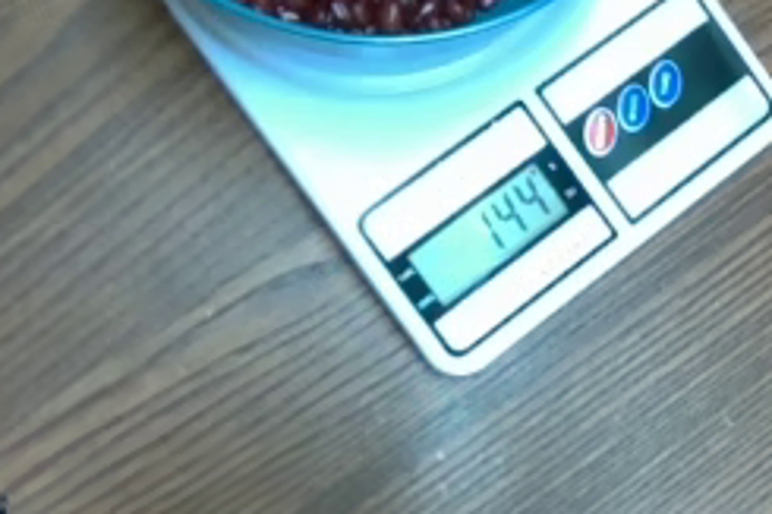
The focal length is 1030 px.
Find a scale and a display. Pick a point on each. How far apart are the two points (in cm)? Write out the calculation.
Scale: at (496, 159), depth ≈ 33.3 cm
Display: at (483, 238), depth ≈ 33.0 cm
Difference across the image ≈ 2.6 cm
Depth difference = 33.3 − 33.0 = 0.3 cm
Straight-line distance = √(difference across the image² + depth difference²) = √(2.6² + 0.3²) = 2.6 cm
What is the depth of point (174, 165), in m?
0.339
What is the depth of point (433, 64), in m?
0.311
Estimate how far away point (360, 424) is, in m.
0.330
